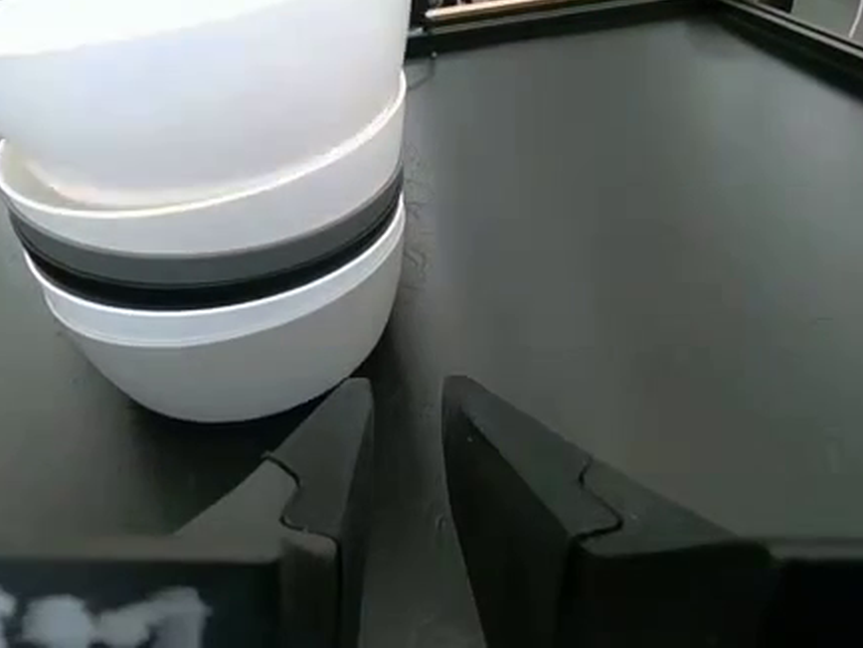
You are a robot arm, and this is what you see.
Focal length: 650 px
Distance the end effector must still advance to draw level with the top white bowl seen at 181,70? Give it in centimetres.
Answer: about 6.9 centimeters
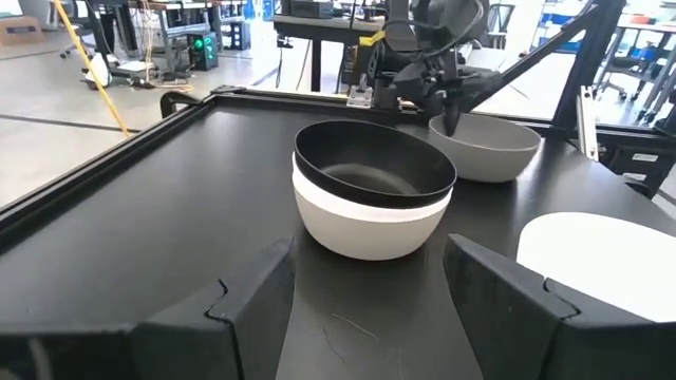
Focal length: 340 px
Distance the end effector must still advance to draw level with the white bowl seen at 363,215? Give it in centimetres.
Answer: about 16.9 centimeters
